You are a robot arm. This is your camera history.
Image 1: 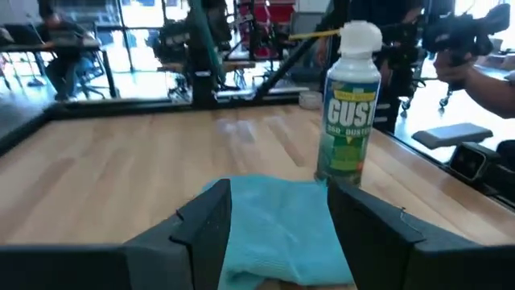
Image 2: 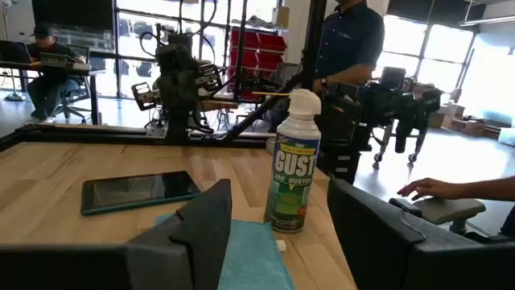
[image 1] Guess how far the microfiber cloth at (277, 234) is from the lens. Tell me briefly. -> It's about 10.9 in away.
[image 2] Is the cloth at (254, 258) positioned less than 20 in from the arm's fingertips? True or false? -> true
